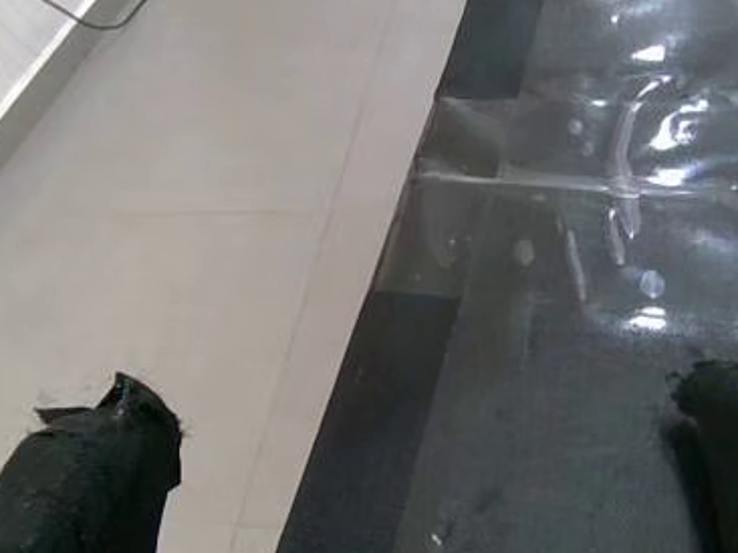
Compared to pixel column 688, row 354, how much farther from the lens is pixel column 468, row 95? I need it in cm. Reply in plain English.
=> Pixel column 468, row 95 is 7 centimetres farther back.
So how far away from us is pixel column 672, row 368 in this picture? I need it in cm. Reply in plain English.
=> It's 14 centimetres away.
Now find how far pixel column 716, row 491 is from pixel column 672, row 368. I need it in cm. Reply in plain English.
=> Straight line: 4 centimetres.
Estimate depth: pixel column 95, row 467. I need it in cm. Reply in plain English.
=> Pixel column 95, row 467 sits about 8 centimetres away.
